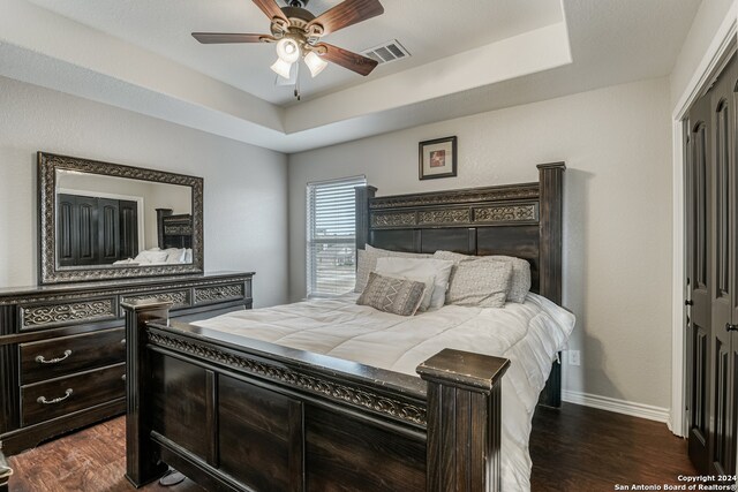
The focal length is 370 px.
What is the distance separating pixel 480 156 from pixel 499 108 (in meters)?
0.42

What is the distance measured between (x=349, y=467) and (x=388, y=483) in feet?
0.46

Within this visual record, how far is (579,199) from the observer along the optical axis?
287 cm

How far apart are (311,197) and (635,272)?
3353 mm

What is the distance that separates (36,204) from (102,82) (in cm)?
100

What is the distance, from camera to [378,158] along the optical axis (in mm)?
3928

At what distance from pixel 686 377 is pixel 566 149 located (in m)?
1.76

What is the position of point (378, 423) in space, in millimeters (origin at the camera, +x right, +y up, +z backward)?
(29, -521, -1073)

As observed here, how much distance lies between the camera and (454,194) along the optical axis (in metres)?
3.28

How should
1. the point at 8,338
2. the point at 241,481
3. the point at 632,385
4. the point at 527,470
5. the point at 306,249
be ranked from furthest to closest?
the point at 306,249 > the point at 632,385 > the point at 8,338 > the point at 241,481 > the point at 527,470

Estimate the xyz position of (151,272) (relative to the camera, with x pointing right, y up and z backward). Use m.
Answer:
(-1.94, -0.24, -3.26)

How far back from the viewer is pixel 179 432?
1747mm

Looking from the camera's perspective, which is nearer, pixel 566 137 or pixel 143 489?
pixel 143 489

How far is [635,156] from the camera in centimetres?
266

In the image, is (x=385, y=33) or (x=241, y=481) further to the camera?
(x=385, y=33)

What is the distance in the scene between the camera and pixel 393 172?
3.82 m

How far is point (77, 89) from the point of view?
2.71 m

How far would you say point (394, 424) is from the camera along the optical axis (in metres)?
1.04

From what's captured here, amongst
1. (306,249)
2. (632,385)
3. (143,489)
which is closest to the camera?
(143,489)

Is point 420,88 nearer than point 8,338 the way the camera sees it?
No

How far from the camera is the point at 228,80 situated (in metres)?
3.21

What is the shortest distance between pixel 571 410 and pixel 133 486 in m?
2.87

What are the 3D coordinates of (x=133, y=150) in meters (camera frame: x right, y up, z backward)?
(-2.06, 0.84, -3.20)
